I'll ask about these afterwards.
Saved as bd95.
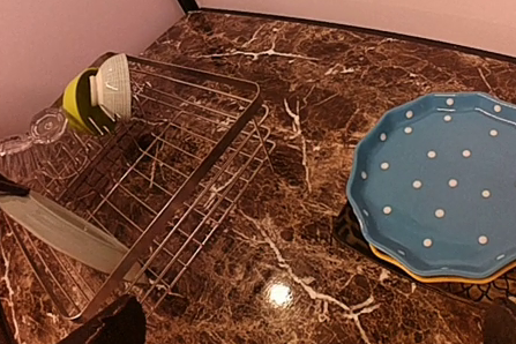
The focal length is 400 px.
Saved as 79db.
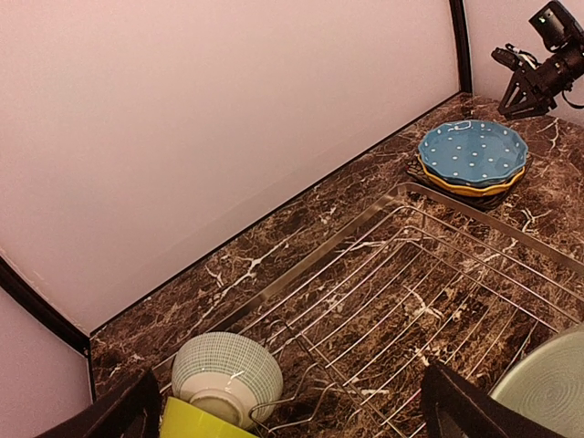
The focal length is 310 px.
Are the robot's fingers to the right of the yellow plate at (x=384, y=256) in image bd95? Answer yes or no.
no

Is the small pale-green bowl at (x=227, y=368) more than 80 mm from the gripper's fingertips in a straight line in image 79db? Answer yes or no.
yes

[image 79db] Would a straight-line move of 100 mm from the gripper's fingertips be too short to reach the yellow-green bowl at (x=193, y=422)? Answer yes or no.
yes

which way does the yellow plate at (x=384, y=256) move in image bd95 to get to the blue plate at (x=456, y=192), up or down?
up

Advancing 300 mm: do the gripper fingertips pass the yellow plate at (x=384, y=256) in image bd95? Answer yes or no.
yes

